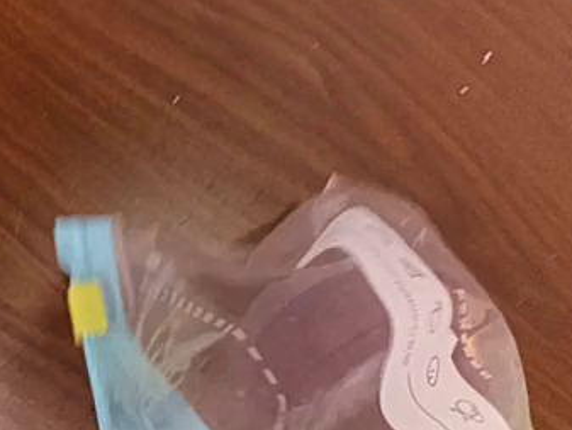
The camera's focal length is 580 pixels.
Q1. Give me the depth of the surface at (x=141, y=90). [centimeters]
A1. 29.9 centimeters

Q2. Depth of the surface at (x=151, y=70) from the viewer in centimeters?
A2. 30.3 centimeters

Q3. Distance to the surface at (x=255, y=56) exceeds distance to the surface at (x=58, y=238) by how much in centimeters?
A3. 5.1 centimeters

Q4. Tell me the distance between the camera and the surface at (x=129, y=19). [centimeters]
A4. 30.4 centimeters

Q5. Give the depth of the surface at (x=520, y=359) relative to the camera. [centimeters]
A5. 33.9 centimeters

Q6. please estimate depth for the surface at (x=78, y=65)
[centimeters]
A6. 29.2 centimeters

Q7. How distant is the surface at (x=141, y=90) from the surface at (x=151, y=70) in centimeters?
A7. 1.3 centimeters

